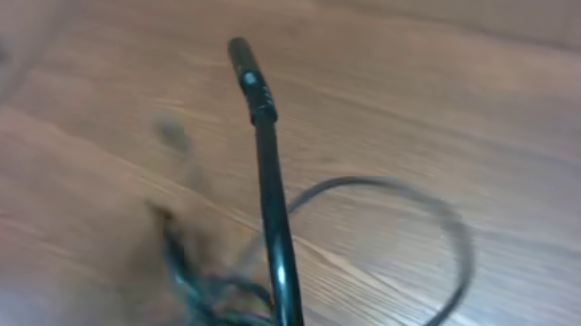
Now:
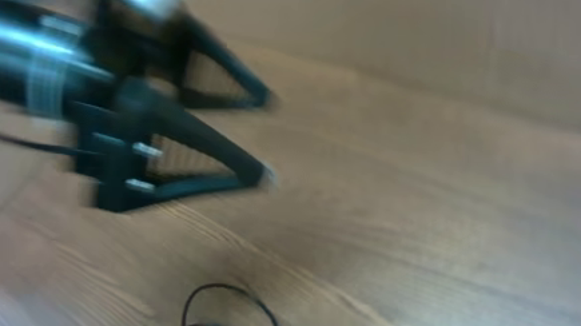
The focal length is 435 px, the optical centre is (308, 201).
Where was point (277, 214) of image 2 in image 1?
[238, 167]
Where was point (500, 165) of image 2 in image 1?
[473, 92]
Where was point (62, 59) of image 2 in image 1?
moved
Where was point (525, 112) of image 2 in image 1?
[498, 32]
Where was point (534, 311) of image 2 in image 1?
[515, 247]
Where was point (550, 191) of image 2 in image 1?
[528, 117]
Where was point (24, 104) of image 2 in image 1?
moved
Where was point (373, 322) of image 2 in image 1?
[348, 273]
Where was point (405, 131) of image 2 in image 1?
[370, 64]
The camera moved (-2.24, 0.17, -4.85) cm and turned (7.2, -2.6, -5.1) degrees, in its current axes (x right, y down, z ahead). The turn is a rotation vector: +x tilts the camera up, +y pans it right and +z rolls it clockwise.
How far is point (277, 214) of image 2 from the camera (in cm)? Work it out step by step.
Same point in image 1: (238, 167)
Lens distortion: small
Corrected for the turn = (238, 167) rotated by (-7.2, 2.6, 5.1) degrees = (259, 217)
Shift in x = 259 - 277 = -18 px
Pixels from centre = 259 - 308 = -49 px
Depth = (focal length × move right - pixels from centre × move ahead) / shift = (435 × (-2.24) - (-49) × (-4.85)) / (-18) = (-974.4 - 237.65) / (-18) = -1212.05 / (-18) = 67.3 cm
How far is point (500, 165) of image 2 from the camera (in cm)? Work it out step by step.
Same point in image 1: (473, 92)
Lens distortion: small
Corrected for the turn = (473, 92) rotated by (-7.2, 2.6, 5.1) degrees = (499, 163)
Shift in y = 163 - 165 = -2 px, too small to triangulate
Depth by eye ≈ 62.9 cm
